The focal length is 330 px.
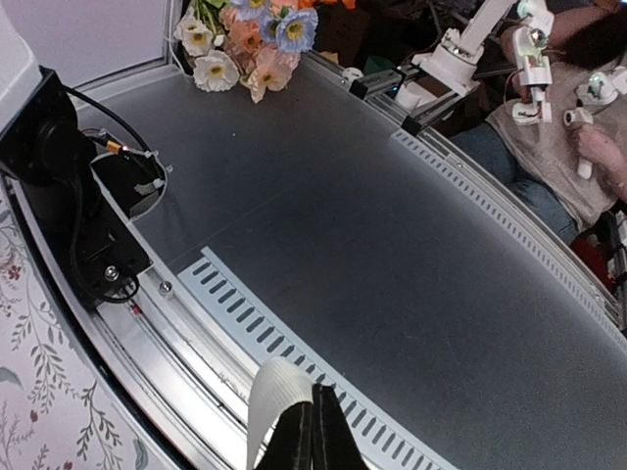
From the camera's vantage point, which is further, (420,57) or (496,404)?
(420,57)

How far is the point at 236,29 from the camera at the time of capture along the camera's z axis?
396 mm

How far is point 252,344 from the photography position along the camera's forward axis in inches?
9.55

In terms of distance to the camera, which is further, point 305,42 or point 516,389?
point 305,42

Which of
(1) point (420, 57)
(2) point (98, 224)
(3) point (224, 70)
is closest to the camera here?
(2) point (98, 224)

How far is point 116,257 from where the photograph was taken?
0.787 ft

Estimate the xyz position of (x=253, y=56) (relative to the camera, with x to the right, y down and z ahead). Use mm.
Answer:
(-79, -240, 413)

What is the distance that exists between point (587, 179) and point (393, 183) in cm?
47.8

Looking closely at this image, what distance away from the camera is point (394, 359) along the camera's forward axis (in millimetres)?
267

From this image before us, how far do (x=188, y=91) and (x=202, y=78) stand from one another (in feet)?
0.086

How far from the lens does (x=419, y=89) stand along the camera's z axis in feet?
2.037

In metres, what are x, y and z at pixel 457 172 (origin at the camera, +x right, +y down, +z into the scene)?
(0.225, -0.089, 0.475)

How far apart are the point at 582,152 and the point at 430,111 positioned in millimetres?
324

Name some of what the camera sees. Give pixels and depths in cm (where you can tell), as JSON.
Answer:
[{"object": "slotted metal rail", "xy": [245, 314], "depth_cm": 25.5}, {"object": "cream ribbon", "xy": [271, 392]}]

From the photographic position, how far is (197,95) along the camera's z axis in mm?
414

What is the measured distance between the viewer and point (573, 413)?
0.270 meters

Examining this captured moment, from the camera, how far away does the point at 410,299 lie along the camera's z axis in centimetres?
31.0

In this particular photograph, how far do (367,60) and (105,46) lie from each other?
230.9 cm
